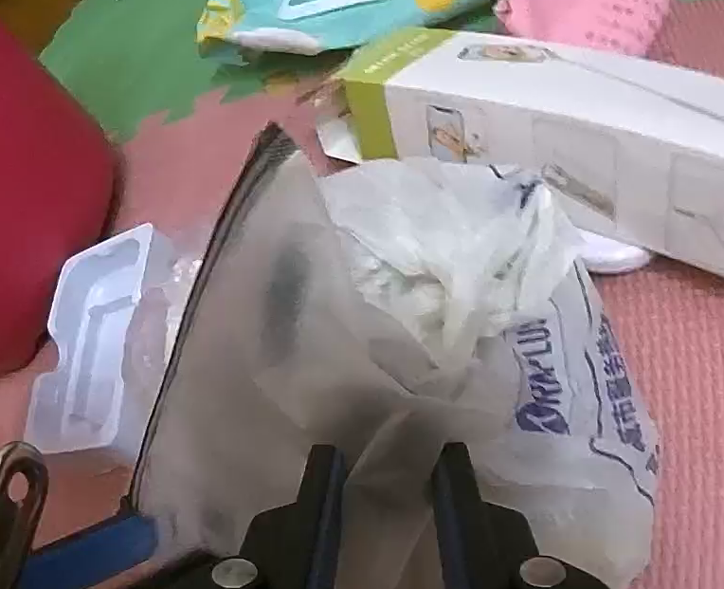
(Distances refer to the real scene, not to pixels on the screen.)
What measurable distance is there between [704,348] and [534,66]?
0.353 ft

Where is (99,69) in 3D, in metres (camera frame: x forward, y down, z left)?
(0.525, -0.231, 0.272)

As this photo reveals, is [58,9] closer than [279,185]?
No

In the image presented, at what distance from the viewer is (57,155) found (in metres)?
0.288

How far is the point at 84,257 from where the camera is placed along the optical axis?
0.936 ft

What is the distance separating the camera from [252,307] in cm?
13.6

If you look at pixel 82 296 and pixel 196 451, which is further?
pixel 82 296

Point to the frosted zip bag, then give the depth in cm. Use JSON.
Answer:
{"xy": [288, 358], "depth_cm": 13.2}

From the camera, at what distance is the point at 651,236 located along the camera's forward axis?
0.160m

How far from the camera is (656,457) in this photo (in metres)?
0.143

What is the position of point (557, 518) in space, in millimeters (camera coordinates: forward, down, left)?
(128, 54, -47)

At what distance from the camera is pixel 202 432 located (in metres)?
0.148

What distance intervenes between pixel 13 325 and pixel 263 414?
23.1cm

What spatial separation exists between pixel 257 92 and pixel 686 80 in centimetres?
25.4

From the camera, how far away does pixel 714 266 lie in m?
0.148

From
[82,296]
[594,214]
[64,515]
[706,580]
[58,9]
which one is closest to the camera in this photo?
[706,580]

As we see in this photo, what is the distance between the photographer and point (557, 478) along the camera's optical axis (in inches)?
5.16

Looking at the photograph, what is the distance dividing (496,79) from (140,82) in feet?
1.187
